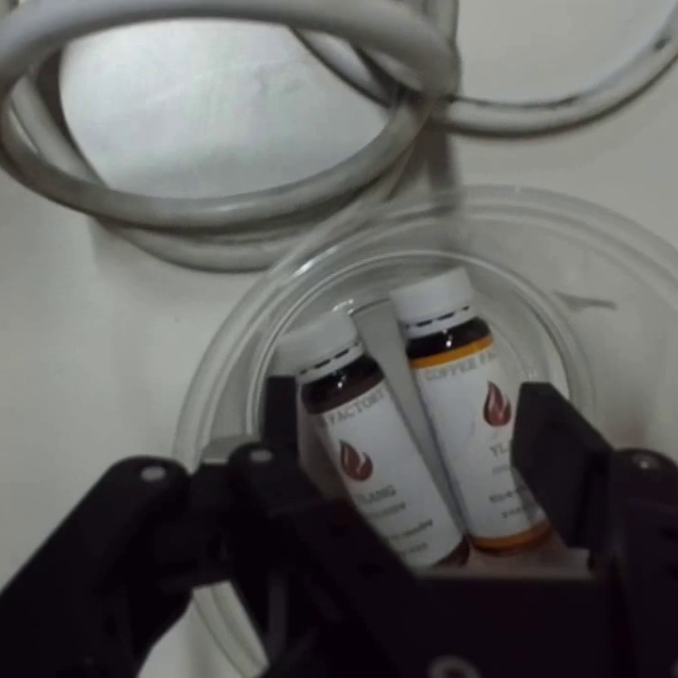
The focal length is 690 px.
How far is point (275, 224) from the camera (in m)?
0.198
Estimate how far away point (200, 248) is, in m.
0.198
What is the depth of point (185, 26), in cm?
19.7
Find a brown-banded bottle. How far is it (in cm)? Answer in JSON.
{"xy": [380, 462], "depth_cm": 18.0}
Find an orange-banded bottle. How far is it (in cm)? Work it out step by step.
Position in the image: (470, 413)
Edges: (429, 278), (512, 551)
Apparent size = √((512 − 429)² + (551 − 278)²) = 285 px
Physical size ≈ 7.4 cm
Depth = focal length × physical size / apparent size = 690 × 7.4 / 285 = 17.9 cm
